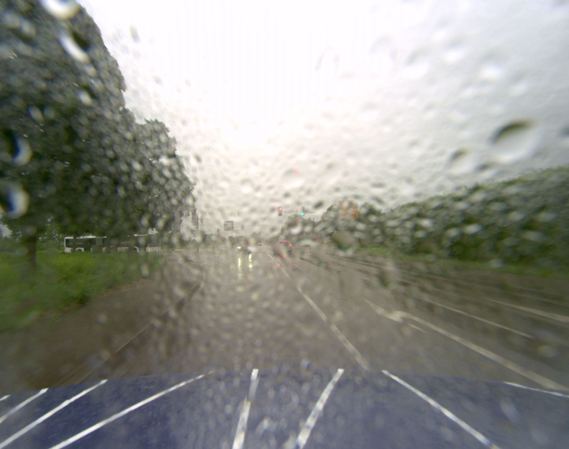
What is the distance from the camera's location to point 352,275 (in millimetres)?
11782

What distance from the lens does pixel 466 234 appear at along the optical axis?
1408cm

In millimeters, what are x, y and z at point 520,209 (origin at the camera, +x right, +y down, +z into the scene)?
(9292, -519, 11378)

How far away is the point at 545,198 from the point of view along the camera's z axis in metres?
10.6

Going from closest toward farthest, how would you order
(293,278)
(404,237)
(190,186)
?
(293,278) → (190,186) → (404,237)

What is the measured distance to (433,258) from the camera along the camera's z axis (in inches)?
658

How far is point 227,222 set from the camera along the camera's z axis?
6376 centimetres

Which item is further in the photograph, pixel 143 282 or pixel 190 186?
pixel 190 186

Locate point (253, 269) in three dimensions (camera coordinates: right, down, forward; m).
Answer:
(-1.80, 2.51, 13.80)

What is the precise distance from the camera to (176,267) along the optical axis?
43.4 feet

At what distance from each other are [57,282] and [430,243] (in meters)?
18.8

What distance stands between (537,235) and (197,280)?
13.2m

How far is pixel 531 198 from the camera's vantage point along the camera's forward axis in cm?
1101

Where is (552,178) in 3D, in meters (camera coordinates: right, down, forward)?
(9.58, -1.59, 10.58)

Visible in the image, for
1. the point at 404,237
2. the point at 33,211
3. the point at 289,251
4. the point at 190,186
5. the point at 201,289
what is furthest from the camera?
the point at 289,251

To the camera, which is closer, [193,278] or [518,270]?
[193,278]

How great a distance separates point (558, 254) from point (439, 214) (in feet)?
19.2

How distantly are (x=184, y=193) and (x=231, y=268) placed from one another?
19.2 ft

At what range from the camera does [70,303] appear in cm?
476

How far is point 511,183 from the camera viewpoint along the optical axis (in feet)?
38.6

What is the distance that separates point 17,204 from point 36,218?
0.73 m

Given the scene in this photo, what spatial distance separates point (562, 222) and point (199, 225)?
121 feet

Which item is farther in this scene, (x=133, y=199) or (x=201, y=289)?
(x=201, y=289)
